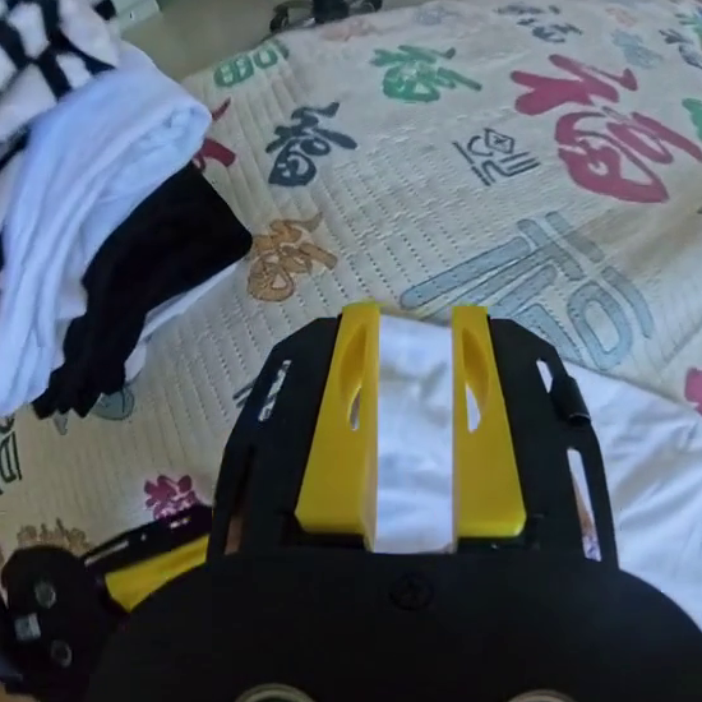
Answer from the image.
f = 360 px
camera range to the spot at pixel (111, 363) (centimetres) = 22.2
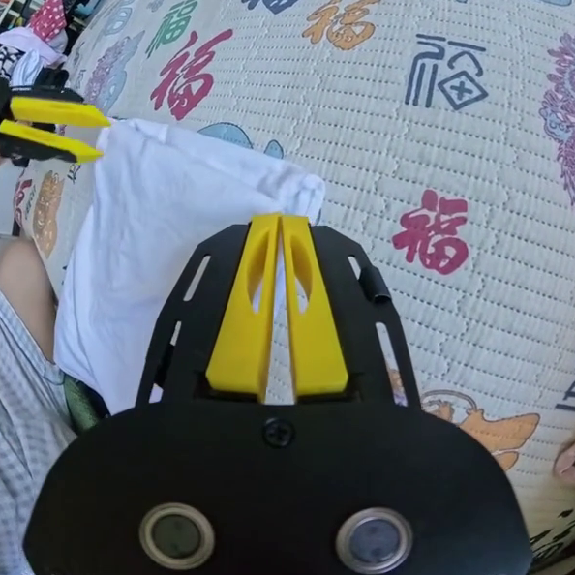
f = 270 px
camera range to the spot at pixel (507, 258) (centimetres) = 13.4
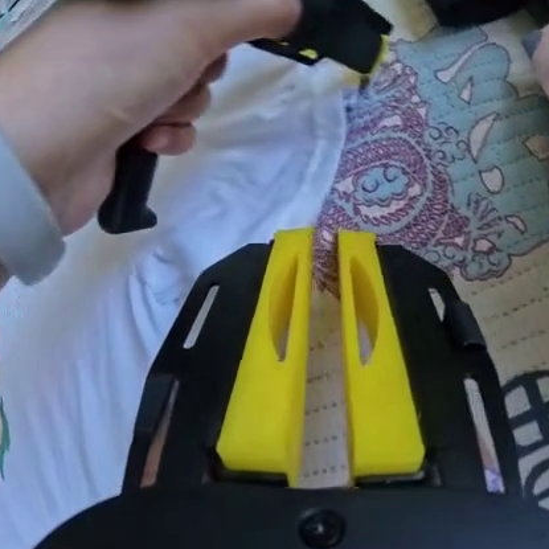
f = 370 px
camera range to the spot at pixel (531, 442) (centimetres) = 12.7
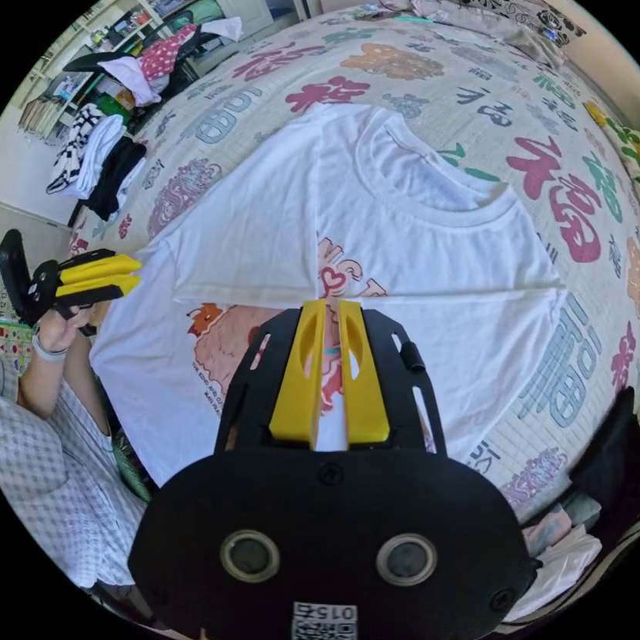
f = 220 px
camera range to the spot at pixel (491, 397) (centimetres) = 17.9
